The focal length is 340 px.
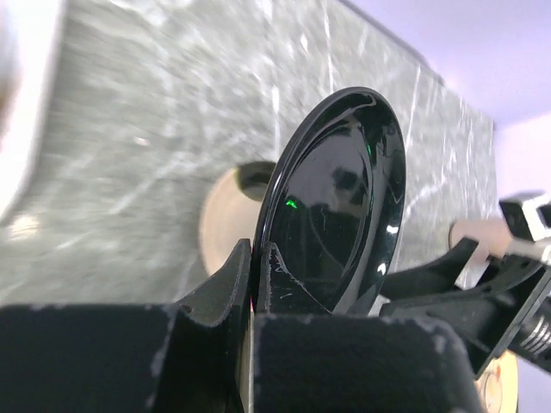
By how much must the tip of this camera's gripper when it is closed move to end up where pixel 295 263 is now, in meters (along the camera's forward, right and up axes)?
(0.037, 0.018, -0.013)

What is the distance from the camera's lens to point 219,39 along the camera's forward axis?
1.148 ft

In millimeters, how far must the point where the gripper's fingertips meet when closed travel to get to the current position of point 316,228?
54

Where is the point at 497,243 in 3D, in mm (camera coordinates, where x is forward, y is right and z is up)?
(531, 355, -56)

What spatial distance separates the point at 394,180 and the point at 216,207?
0.553 ft

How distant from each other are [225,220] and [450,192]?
48.3 centimetres

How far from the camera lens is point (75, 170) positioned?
0.26 m

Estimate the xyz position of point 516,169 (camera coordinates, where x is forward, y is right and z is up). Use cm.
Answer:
(77.4, 56.2, 9.2)

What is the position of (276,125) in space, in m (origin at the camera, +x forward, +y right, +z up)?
(0.385, 0.003, 0.095)

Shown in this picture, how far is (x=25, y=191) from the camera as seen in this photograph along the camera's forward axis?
0.24 m

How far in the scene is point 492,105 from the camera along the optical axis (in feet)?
2.40

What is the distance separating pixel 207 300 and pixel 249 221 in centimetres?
26.4

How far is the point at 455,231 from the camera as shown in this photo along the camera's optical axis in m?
0.60

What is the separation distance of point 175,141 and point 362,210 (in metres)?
0.18

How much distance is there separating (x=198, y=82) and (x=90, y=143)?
0.393 ft

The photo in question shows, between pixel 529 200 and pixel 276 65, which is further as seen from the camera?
pixel 276 65

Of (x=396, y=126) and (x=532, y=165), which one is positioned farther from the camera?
(x=532, y=165)

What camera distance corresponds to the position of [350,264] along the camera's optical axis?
0.22m

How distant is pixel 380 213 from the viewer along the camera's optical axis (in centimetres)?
23.1

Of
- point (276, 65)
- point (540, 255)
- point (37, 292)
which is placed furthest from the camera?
point (276, 65)

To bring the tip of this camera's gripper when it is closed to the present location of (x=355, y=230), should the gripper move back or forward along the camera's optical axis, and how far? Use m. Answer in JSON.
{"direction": "forward", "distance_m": 0.072}

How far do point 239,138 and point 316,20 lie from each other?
0.22 meters

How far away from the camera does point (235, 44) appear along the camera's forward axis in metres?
0.36

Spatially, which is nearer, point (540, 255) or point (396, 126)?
point (396, 126)

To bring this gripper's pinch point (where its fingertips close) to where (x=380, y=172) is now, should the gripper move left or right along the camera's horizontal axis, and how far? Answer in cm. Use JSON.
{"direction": "right", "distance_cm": 7.6}

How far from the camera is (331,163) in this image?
188 mm

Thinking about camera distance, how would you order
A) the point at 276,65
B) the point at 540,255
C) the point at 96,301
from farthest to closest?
the point at 276,65, the point at 540,255, the point at 96,301
